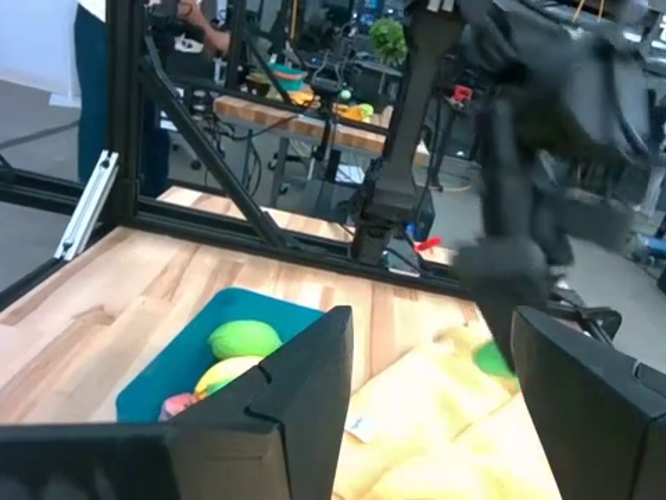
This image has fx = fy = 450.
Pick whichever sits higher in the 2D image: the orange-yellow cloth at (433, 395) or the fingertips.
The fingertips.

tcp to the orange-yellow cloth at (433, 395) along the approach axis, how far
Approximately 30.4 centimeters.

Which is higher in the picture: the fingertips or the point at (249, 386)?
The fingertips.

